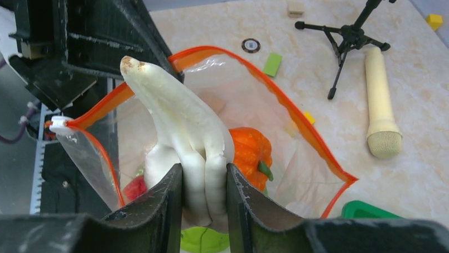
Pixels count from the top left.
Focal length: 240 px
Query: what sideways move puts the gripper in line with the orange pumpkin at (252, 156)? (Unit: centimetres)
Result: Right: 4.4 centimetres
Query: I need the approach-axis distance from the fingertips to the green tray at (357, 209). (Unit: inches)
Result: 1.9 inches
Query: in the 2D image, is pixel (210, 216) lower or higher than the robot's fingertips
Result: Lower
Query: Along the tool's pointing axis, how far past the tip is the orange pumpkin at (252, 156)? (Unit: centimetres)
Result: 5.8 centimetres
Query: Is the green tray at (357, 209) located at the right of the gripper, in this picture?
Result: Yes
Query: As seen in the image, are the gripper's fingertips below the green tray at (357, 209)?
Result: No
